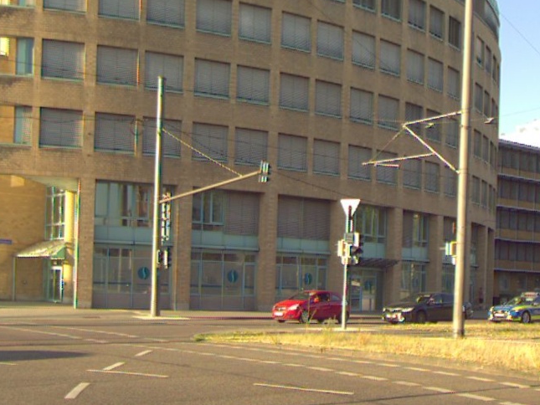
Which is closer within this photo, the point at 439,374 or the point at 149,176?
the point at 439,374

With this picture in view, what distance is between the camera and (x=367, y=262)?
181ft

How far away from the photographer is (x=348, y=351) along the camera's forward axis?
16.4 metres

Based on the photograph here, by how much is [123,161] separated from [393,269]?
20.5 m

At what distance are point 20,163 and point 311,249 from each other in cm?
1847

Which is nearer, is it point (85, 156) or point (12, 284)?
point (85, 156)

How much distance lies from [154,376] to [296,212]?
40.0 metres

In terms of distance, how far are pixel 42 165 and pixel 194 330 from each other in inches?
955

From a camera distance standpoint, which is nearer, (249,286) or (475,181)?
(249,286)

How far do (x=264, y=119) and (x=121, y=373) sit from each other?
38551 millimetres

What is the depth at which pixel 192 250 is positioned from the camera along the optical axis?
48.1m

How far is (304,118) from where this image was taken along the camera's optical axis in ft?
168

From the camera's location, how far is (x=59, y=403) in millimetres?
8810

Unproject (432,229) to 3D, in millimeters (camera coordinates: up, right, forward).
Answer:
(-1930, 11692, 60008)

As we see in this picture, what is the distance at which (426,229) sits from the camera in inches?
2369

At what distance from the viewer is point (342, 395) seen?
33.8 feet

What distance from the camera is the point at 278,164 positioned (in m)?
50.0

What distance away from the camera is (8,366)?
1228 centimetres

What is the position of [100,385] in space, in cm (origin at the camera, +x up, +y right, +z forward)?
(-225, -219, 1037)

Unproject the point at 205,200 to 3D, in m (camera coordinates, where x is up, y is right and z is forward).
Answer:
(0.08, -3.79, 48.05)

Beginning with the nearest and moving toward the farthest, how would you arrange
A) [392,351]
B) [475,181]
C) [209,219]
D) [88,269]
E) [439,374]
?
[439,374]
[392,351]
[88,269]
[209,219]
[475,181]

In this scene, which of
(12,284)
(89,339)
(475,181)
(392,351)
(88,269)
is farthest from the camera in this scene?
(475,181)

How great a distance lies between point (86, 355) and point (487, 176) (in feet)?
204
